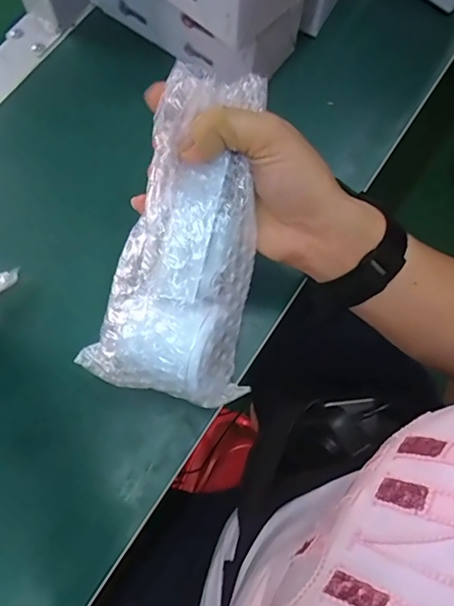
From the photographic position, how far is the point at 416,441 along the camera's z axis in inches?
9.46

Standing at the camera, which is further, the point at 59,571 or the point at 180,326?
the point at 59,571

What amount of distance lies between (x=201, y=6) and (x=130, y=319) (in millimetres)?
218

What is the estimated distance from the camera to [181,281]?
0.828ft

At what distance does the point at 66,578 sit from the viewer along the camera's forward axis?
344 mm

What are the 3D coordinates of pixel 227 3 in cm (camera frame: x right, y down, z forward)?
(0.1, -19.0, 30.4)

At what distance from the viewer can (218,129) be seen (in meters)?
0.25

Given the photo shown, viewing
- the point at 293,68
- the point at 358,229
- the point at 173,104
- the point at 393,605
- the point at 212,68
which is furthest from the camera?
the point at 293,68

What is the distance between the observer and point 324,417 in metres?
0.39

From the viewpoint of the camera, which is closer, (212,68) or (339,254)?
(339,254)

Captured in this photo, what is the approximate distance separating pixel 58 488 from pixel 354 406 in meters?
0.25

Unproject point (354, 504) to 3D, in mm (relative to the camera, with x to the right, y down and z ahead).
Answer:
(62, 98, 235)

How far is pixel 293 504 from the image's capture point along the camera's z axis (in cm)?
37.3

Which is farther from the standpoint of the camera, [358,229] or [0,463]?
[0,463]

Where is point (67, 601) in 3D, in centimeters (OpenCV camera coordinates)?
(-11.2, 20.9, 33.6)

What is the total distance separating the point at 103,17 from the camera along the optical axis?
42.5 centimetres

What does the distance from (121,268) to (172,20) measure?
22.6 cm

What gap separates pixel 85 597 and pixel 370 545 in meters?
0.23

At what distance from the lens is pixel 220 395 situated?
11.58 inches

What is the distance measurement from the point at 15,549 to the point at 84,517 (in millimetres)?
50

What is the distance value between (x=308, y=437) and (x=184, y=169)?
0.24 meters

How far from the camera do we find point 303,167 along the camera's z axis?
10.27 inches

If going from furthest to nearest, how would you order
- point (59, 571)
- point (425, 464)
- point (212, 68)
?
point (212, 68) > point (59, 571) > point (425, 464)
